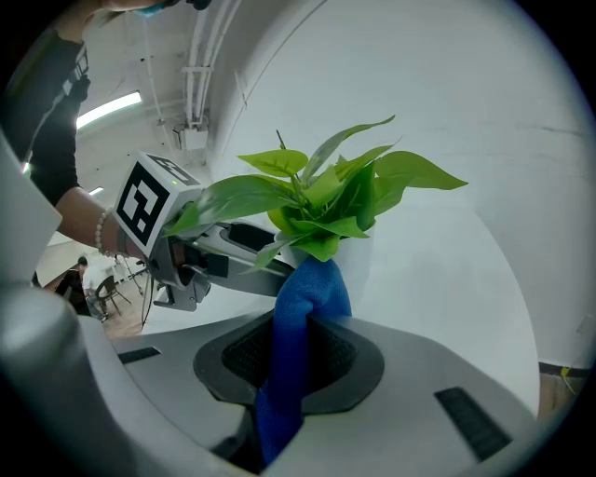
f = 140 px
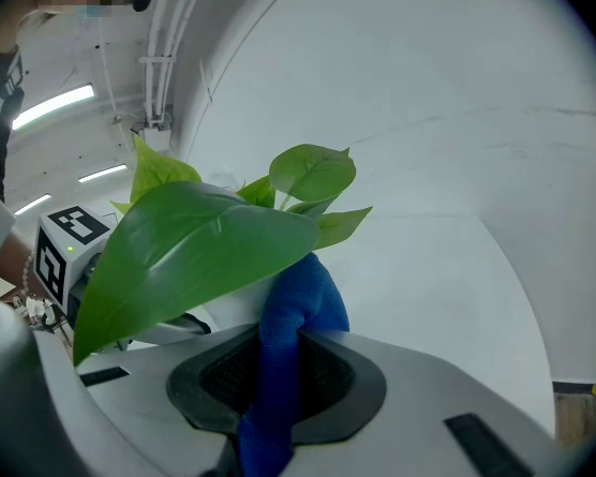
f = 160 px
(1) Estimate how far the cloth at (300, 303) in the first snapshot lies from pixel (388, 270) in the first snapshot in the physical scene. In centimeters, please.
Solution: 80.6 cm
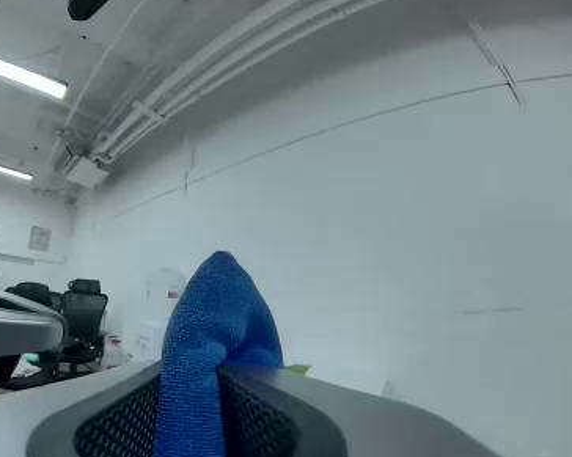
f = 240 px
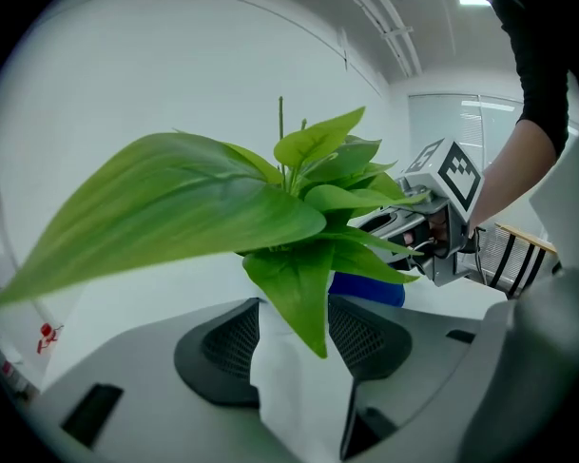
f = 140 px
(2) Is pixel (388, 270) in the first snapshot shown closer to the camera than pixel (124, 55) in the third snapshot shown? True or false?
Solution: true
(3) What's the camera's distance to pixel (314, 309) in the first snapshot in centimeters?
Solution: 8.8 cm
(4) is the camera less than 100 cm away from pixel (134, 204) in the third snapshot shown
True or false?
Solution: false
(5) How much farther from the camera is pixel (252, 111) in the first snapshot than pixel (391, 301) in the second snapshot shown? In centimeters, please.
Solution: 52.3 cm
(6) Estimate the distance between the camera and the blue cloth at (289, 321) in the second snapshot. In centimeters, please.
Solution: 9.3 cm
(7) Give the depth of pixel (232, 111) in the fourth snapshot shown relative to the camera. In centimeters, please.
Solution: 53.6 cm
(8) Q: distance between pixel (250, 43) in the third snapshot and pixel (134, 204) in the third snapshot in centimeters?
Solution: 235.1 cm
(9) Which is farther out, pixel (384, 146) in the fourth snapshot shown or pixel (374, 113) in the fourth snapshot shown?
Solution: pixel (384, 146) in the fourth snapshot shown
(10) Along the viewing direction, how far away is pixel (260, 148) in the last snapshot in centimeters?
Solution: 67.3 cm
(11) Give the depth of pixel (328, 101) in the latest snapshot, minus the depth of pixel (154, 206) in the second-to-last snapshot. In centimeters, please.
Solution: -154.3 cm
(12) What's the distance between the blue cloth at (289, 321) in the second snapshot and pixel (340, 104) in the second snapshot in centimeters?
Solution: 77.6 cm
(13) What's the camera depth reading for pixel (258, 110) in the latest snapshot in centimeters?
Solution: 60.0 cm
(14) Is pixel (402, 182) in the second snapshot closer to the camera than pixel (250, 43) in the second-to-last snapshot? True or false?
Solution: true
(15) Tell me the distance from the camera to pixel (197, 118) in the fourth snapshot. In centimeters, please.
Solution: 46.1 cm
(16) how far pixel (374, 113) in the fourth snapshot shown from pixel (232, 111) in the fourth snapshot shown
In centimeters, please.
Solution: 165.1 cm
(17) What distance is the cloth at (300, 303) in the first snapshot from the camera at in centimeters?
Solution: 8.4 cm
